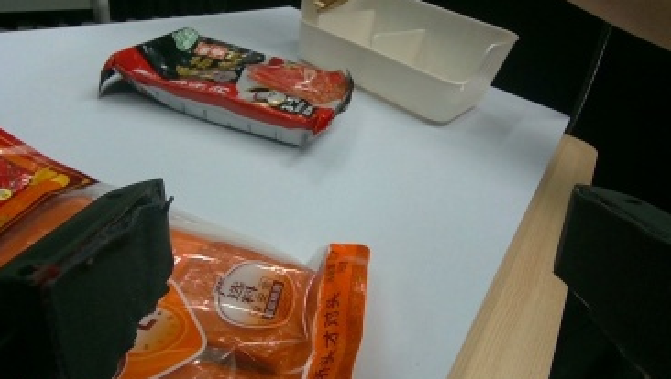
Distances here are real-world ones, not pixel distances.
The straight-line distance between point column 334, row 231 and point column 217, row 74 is twenty centimetres.
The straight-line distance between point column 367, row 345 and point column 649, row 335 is fourteen centimetres.
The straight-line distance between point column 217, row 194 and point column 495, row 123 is thirty-six centimetres.
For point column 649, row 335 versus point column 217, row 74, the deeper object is point column 217, row 74.
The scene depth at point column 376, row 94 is forty-five centimetres.
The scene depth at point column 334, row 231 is twenty-five centimetres.
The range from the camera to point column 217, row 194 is twenty-six centimetres.
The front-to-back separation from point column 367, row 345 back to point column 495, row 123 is twenty-eight centimetres.
